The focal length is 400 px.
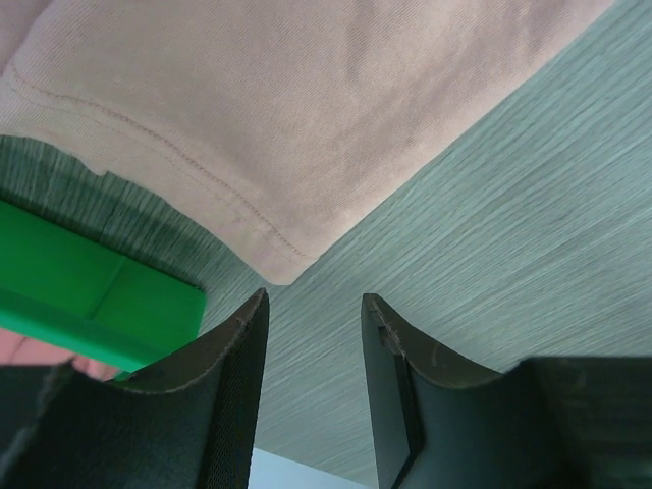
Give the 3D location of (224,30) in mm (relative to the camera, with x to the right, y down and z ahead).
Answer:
(-35, -74, 135)

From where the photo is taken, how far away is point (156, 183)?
17.2 centimetres

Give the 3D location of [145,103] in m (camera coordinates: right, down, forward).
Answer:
(-0.069, -0.054, 0.150)

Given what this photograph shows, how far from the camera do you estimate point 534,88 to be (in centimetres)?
14.0

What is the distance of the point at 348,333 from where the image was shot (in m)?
0.248

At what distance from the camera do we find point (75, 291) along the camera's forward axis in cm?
17.7

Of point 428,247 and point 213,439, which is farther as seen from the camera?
point 428,247

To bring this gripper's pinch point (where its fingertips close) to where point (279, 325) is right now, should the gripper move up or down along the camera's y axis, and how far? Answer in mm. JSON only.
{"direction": "down", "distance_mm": 30}

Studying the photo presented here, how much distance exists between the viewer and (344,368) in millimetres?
277

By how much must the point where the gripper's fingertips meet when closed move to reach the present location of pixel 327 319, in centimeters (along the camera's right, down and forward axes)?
(0.4, 2.5, 9.1)

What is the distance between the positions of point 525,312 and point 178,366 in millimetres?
201

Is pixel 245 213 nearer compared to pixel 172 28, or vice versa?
pixel 172 28

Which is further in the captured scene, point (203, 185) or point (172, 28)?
point (203, 185)

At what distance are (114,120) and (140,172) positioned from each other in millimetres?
24

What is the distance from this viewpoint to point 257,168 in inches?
6.74

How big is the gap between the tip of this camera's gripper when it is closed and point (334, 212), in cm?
4.7

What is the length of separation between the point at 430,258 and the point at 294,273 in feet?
0.222

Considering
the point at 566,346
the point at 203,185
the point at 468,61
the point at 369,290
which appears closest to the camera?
the point at 468,61

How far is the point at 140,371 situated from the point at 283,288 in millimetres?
148

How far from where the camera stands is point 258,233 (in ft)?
0.617

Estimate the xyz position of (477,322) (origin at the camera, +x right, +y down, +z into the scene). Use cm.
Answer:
(8.7, 4.4, 23.2)

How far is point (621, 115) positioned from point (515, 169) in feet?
0.129

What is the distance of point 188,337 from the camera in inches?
7.87

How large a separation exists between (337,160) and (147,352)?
116 millimetres

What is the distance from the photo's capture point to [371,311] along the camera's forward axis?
119mm

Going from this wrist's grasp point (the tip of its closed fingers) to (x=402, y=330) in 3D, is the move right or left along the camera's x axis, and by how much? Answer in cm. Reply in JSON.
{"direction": "right", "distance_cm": 2.3}

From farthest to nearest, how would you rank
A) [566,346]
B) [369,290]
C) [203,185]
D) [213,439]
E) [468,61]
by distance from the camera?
[566,346]
[369,290]
[203,185]
[468,61]
[213,439]
